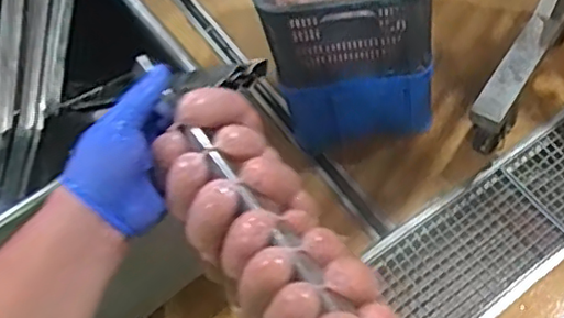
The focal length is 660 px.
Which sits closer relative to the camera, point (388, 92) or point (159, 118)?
point (159, 118)

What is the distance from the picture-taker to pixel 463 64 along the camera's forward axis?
1.764m

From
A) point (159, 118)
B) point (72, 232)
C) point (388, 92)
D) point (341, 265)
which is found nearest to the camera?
point (341, 265)

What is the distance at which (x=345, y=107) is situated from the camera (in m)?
1.554

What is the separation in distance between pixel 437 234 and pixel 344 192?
29.9 centimetres

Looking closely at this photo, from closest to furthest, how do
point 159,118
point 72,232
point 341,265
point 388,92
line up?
point 341,265
point 72,232
point 159,118
point 388,92

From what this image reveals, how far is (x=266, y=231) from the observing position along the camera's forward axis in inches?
18.73

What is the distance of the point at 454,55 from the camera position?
1788 mm

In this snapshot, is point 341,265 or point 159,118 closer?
point 341,265

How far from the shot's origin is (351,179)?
1.663 m

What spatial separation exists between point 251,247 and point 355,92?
107.9cm

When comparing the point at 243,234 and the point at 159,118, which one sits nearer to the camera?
the point at 243,234

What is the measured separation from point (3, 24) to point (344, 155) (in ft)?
2.558

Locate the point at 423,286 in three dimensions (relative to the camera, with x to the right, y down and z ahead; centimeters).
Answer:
(32.6, 29.5, 149.2)

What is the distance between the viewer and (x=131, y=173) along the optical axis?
542 millimetres

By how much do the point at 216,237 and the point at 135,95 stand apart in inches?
4.93

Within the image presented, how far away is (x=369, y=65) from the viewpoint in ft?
4.783

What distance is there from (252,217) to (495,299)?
1.101m

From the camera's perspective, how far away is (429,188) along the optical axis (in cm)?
157.4

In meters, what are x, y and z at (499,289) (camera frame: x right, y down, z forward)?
(0.499, 0.303, 1.458)

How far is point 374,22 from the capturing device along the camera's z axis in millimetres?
1361

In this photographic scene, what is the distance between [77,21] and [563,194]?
43.92 inches

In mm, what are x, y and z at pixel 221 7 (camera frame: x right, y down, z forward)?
(-161, -435, 1978)
